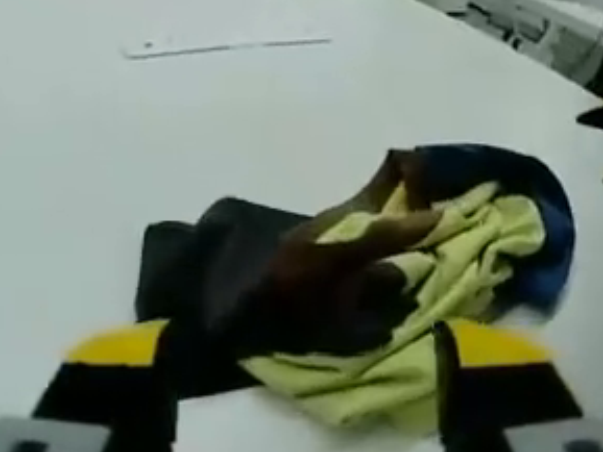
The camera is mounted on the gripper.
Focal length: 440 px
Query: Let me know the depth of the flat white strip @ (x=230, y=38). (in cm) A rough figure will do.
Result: 53 cm
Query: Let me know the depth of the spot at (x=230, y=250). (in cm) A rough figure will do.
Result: 23 cm
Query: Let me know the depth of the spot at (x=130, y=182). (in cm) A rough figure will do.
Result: 30 cm
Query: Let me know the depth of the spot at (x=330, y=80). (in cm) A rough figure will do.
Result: 49 cm
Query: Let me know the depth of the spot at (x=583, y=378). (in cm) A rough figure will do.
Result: 23 cm
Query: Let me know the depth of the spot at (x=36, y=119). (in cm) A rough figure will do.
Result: 33 cm
